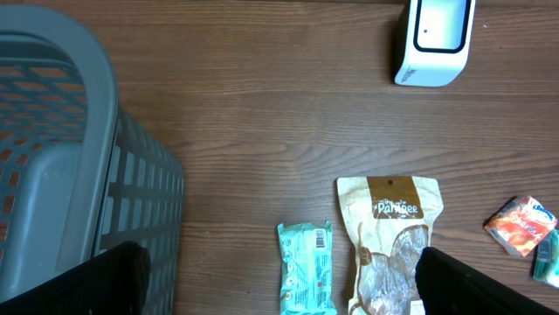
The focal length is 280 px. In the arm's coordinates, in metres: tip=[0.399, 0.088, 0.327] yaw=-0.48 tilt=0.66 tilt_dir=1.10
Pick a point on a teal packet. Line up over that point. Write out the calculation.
Teal packet: at (306, 239)
Spot straight below the gripper: (280, 226)
Offset right in the picture ≈ 0.036 m
Offset up in the picture ≈ -0.016 m
Picture right, in the arm's axes = (cos(yaw), sin(yaw)) = (cos(-0.48), sin(-0.48)) = (0.887, -0.462)
Picture up, in the arm's axes = (-sin(yaw), cos(yaw)) = (0.462, 0.887)
Move = offset right * picture right + offset up * picture up = 0.036 * (0.887, -0.462) + (-0.016) * (0.462, 0.887) = (0.025, -0.031) m
Target = tip + move = (0.399, 0.088) + (0.025, -0.031) = (0.424, 0.057) m
Length of the move = sqrt(0.025^2 + (-0.031)^2) = 0.040 m
Lined up already (within 0.02 m)? 0.040 >= 0.02, so no
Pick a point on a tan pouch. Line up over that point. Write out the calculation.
Tan pouch: at (390, 206)
Spot straight below the gripper: (280, 226)
Offset right in the picture ≈ 0.152 m
Offset up in the picture ≈ 0.031 m
Picture right, in the arm's axes = (cos(yaw), sin(yaw)) = (cos(-0.48), sin(-0.48)) = (0.887, -0.462)
Picture up, in the arm's axes = (-sin(yaw), cos(yaw)) = (0.462, 0.887)
Move = offset right * picture right + offset up * picture up = 0.152 * (0.887, -0.462) + 0.031 * (0.462, 0.887) = (0.149, -0.043) m
Target = tip + move = (0.399, 0.088) + (0.149, -0.043) = (0.548, 0.045) m
Length of the move = sqrt(0.149^2 + (-0.043)^2) = 0.155 m
Lined up already (within 0.02 m)? 0.155 >= 0.02, so no
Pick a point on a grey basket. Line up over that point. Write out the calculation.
Grey basket: at (92, 182)
Spot straight below the gripper: (280, 226)
Offset right in the picture ≈ -0.088 m
Offset up in the picture ≈ 0.029 m
Picture right, in the arm's axes = (cos(yaw), sin(yaw)) = (cos(-0.48), sin(-0.48)) = (0.887, -0.462)
Picture up, in the arm's axes = (-sin(yaw), cos(yaw)) = (0.462, 0.887)
Move = offset right * picture right + offset up * picture up = -0.088 * (0.887, -0.462) + 0.029 * (0.462, 0.887) = (-0.065, 0.066) m
Target = tip + move = (0.399, 0.088) + (-0.065, 0.066) = (0.334, 0.154) m
Length of the move = sqrt((-0.065)^2 + 0.066^2) = 0.093 m
Lined up already (within 0.02 m)? 0.093 >= 0.02, so no
